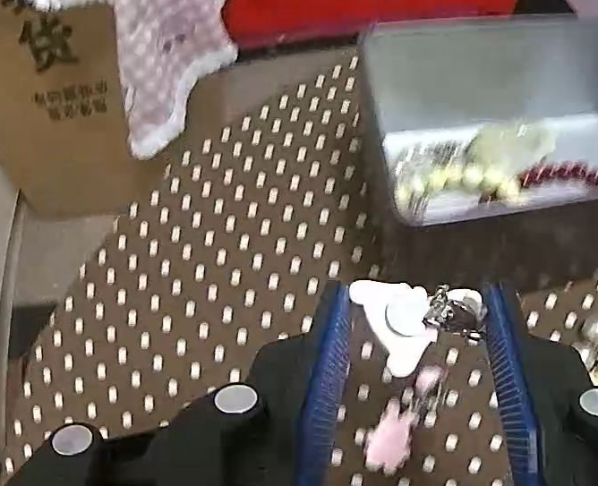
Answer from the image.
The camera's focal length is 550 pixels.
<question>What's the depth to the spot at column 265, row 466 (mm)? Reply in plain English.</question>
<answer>About 76 mm from the camera.</answer>
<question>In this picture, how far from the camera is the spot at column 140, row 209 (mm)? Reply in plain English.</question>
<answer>The camera is 263 mm from the spot at column 140, row 209.</answer>
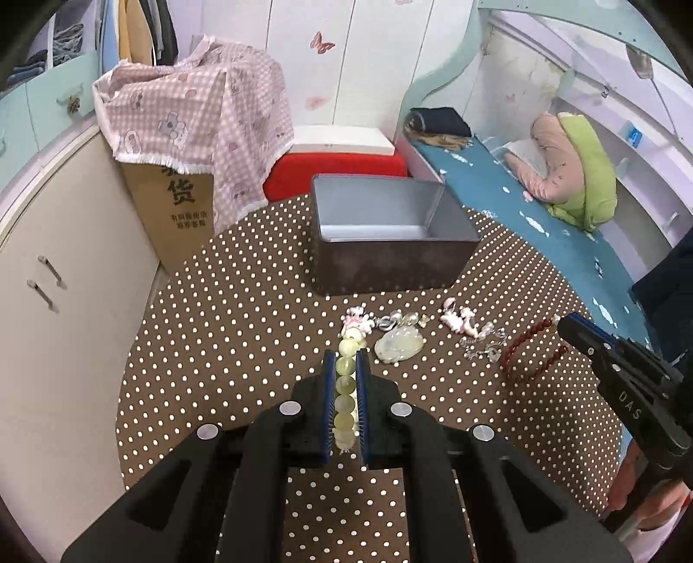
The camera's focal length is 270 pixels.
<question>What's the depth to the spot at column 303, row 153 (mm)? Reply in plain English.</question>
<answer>About 1147 mm from the camera.</answer>
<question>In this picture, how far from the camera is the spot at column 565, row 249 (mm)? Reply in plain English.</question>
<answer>The camera is 894 mm from the spot at column 565, row 249.</answer>
